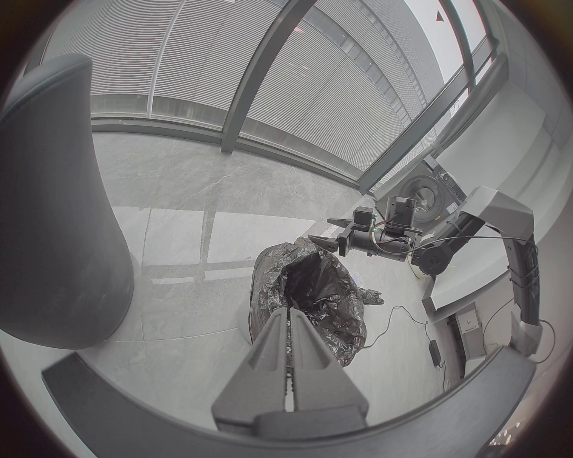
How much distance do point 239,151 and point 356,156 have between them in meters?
1.106

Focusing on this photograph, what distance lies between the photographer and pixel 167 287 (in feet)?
1.075

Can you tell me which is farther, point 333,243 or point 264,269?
point 333,243

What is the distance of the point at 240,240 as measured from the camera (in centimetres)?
53.1

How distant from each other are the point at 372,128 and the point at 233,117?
1.126m

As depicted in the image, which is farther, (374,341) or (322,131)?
(322,131)

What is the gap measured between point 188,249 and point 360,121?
1395mm

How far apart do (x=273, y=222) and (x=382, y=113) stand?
1.284 metres

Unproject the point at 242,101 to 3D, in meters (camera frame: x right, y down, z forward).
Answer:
(-0.213, -0.623, 0.604)

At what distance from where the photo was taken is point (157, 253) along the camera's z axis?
0.359 metres

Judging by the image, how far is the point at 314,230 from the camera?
78.1cm

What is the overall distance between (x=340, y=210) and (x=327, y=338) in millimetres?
964

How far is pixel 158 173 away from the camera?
0.496 meters

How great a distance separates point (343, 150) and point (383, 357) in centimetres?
148.4

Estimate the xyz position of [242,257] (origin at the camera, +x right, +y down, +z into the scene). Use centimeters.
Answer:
(-14.6, 9.2, 49.8)

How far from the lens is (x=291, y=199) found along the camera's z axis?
0.840 meters

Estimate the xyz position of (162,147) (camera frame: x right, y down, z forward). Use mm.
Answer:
(-614, -408, 577)

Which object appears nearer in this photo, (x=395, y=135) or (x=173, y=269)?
(x=173, y=269)

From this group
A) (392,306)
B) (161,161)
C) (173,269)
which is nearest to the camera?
(173,269)

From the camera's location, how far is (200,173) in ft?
2.007

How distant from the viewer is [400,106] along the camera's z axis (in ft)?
2.950

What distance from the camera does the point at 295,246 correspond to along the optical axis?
28.8cm

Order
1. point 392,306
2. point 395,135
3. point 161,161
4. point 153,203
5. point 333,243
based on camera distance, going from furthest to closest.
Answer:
1. point 395,135
2. point 392,306
3. point 161,161
4. point 153,203
5. point 333,243
